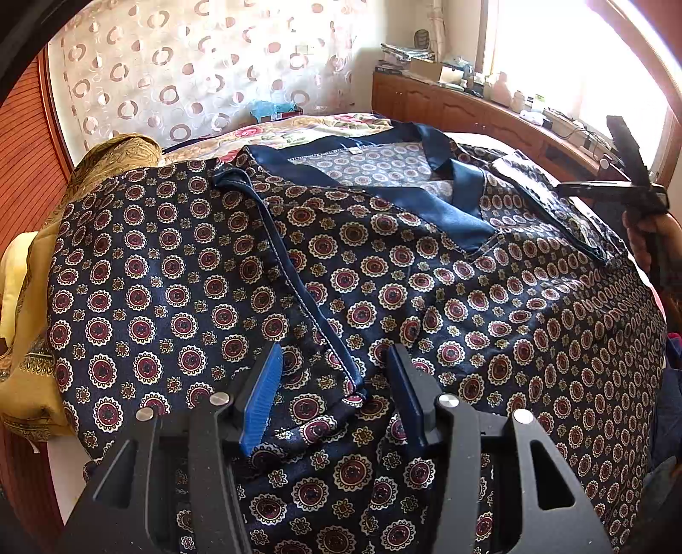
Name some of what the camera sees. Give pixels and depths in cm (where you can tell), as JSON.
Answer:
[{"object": "yellow cloth", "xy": [38, 383]}, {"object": "shirt", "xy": [383, 298], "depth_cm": 13.8}, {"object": "piped sleeve hem", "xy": [298, 298], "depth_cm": 13.5}, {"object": "collar", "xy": [426, 196], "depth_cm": 17.7}]

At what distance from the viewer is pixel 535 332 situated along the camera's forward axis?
11.4cm

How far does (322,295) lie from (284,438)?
0.243 ft

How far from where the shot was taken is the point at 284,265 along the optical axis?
14.2 centimetres

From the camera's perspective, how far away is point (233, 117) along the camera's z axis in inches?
55.89

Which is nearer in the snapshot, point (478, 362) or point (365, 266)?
point (478, 362)

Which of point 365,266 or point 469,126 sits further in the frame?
point 469,126

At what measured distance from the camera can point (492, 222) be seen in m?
0.186

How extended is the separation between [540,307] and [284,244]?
162 mm

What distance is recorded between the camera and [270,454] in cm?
9.2

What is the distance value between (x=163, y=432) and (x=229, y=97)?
1905 millimetres

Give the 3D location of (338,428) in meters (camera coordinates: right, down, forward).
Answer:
(0.002, 0.062, 0.102)

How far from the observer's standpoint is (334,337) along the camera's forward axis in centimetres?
12.4

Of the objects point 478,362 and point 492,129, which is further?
point 492,129

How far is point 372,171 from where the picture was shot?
23.0 cm

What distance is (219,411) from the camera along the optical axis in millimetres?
67

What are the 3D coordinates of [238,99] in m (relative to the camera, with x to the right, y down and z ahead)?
(-0.643, -1.237, 1.343)

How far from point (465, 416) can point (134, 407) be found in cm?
14.2
